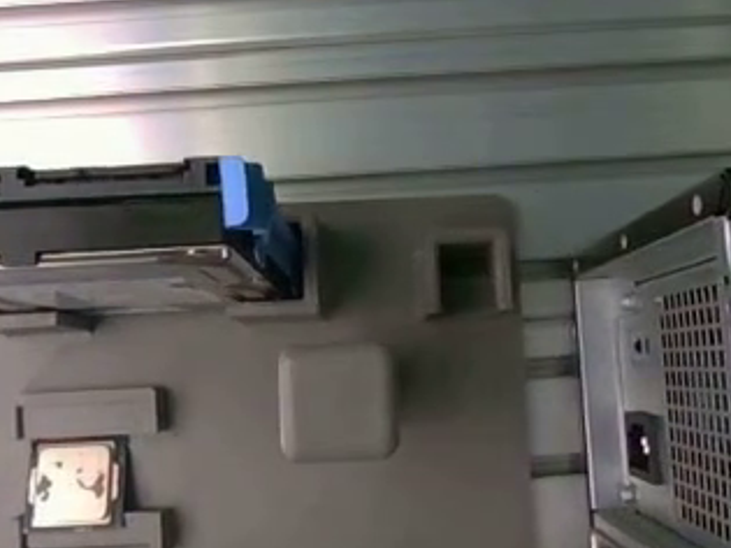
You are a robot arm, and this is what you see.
- With fake shallow focus locked on the nearest part of the scene, which of the disk or the processor chip seen at (82, 486) would look softer? Return JSON.
- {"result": "the processor chip"}
- To drag the disk toward the middle of the image, which side of it do you hold, right or left? Return JSON.
- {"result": "right"}
- If something moved straight from the lens to each object at the same pace, which trip, to the processor chip seen at (82, 486) or the disk, would be quicker? Return JSON.
- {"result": "the disk"}
- To put the disk at the image centre by turning the camera, should the camera turn left or right? Return JSON.
- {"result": "left"}
